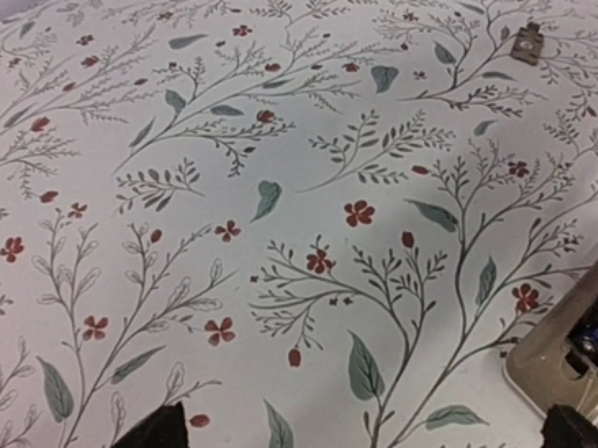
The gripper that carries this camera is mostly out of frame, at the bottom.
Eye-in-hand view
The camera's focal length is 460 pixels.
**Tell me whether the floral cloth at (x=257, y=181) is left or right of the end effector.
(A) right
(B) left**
(B) left

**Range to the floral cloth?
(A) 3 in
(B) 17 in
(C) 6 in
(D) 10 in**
(D) 10 in

